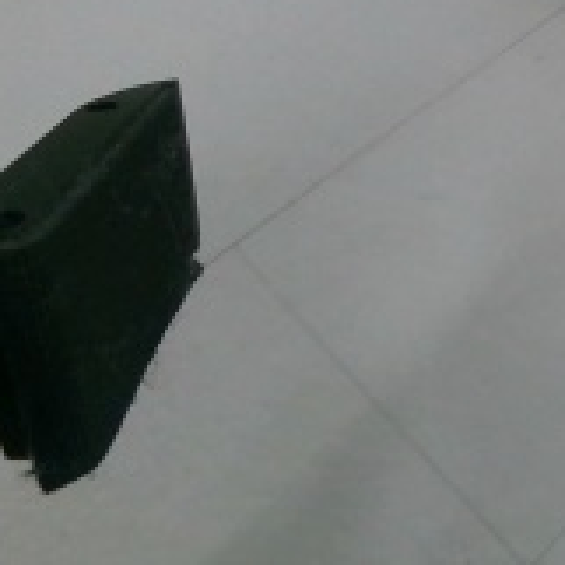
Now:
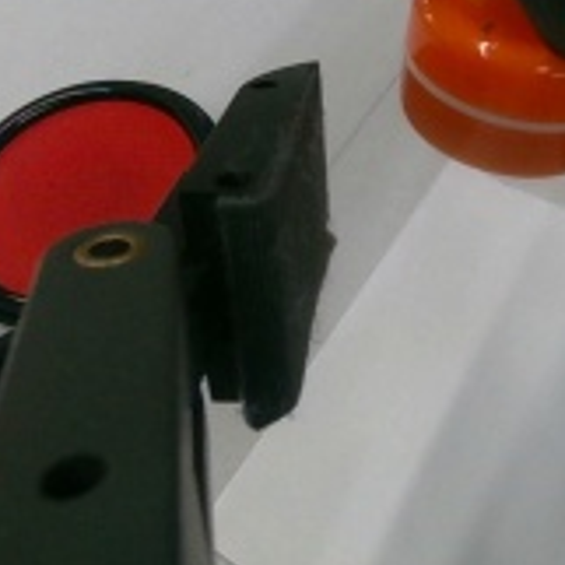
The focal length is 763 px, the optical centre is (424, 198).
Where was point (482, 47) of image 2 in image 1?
moved
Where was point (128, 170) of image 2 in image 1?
out of view
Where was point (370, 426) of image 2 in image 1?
out of view
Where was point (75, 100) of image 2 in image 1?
out of view
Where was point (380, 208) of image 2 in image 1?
out of view
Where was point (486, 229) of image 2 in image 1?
out of view
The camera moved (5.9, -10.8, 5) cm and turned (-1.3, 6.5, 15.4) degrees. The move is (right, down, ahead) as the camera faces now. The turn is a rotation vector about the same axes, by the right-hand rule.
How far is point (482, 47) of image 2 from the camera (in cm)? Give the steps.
In image 1: it moved, so can't triangulate
Estimated depth ≈ 7.8 cm
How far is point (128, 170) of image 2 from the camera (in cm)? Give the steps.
In image 1: out of view, so can't triangulate
Estimated depth ≈ 18.4 cm
